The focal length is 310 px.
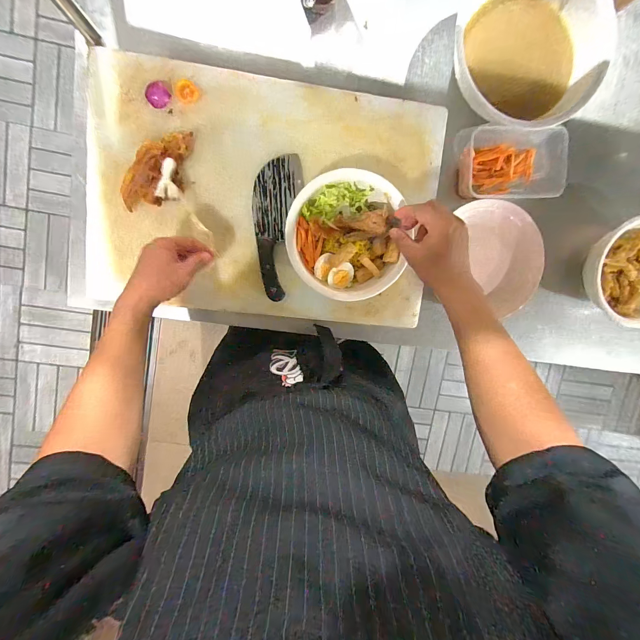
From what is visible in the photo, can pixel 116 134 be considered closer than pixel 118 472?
No

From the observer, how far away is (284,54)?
531mm

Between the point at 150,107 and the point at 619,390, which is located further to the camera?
the point at 619,390

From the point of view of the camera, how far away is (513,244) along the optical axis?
59.8 cm

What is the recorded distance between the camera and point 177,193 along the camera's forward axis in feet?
1.63

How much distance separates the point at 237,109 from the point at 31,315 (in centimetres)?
132.9

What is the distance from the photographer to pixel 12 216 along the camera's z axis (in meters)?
1.16

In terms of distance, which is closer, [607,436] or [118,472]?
[118,472]

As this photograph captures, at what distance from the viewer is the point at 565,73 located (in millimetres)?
539

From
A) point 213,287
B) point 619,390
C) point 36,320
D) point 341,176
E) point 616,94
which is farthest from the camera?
point 619,390

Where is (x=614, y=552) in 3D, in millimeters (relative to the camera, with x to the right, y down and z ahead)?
(241, 189, 264)

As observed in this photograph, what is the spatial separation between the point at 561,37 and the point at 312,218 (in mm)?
512

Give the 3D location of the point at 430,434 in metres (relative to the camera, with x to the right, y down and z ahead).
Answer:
(0.252, 0.261, 0.727)

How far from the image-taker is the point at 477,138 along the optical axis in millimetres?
586

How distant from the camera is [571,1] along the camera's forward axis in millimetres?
499

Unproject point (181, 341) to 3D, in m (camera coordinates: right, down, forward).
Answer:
(-0.577, 0.084, 1.305)

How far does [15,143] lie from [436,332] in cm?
162.3

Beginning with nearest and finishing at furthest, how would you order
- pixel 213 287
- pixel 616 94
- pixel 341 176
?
pixel 341 176
pixel 213 287
pixel 616 94

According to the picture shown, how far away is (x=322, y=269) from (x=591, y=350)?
0.63 metres

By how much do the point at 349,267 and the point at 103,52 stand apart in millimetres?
520

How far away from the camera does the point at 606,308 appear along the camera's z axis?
1.900 feet

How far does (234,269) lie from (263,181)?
0.16 metres

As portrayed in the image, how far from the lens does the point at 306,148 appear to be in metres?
0.54
